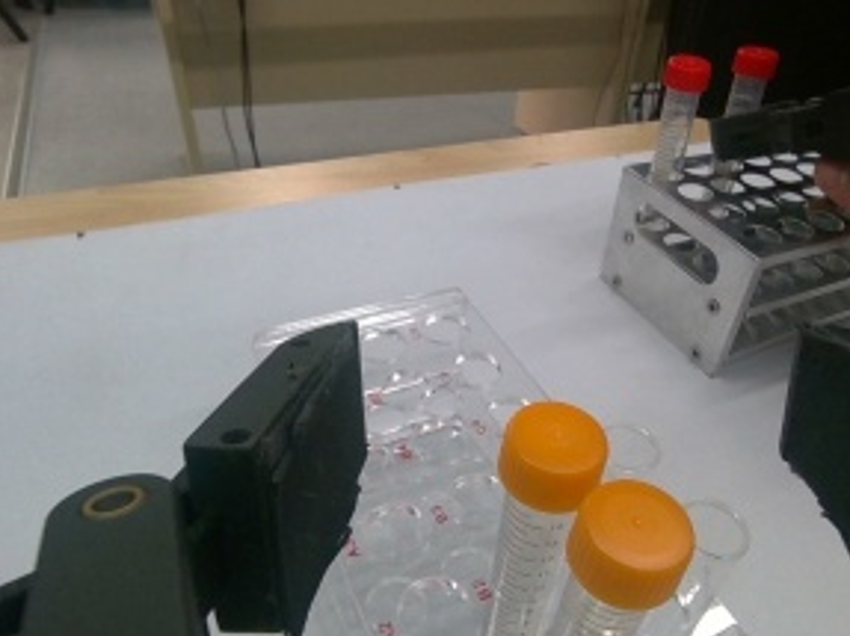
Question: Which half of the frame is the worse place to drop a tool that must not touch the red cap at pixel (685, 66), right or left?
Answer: Right

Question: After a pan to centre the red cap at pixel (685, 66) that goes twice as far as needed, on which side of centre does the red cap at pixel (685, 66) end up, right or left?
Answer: Left

